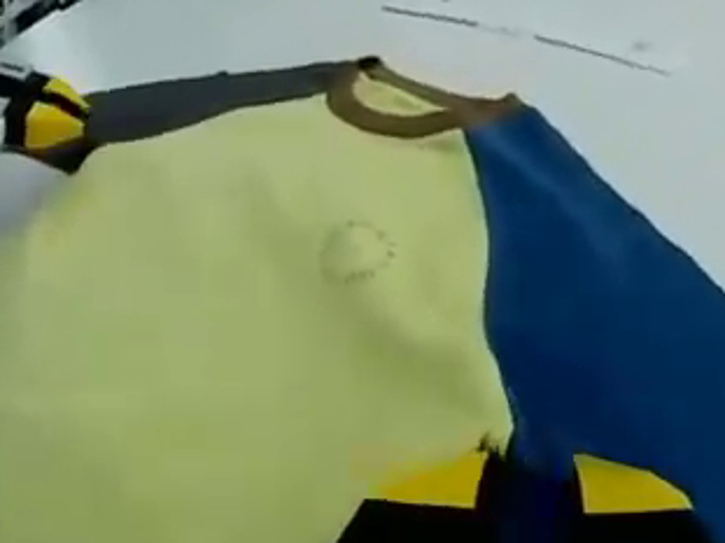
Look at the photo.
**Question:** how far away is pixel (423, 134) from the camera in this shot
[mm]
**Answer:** 250 mm.

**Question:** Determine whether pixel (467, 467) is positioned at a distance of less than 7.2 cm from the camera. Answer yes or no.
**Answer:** No.

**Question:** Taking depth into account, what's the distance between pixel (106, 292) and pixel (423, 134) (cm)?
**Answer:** 18.2 cm.

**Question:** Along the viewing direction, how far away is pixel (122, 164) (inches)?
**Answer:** 11.7 in.

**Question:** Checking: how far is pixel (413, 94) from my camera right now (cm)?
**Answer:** 29.1 cm.

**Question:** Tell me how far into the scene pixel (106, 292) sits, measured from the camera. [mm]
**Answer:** 221 mm.

